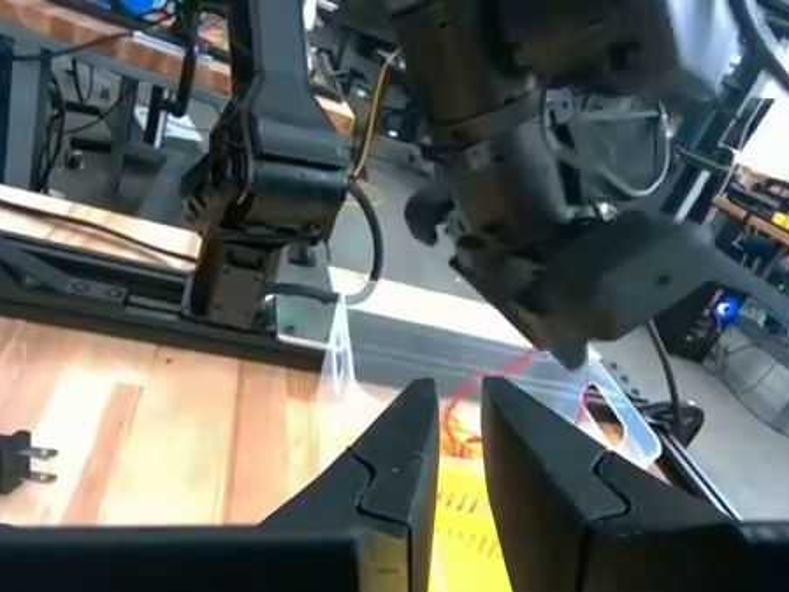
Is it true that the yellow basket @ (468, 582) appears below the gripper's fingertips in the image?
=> yes
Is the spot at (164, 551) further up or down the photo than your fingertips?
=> down
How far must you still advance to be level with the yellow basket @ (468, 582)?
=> 5 inches
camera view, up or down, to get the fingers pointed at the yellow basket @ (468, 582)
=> down
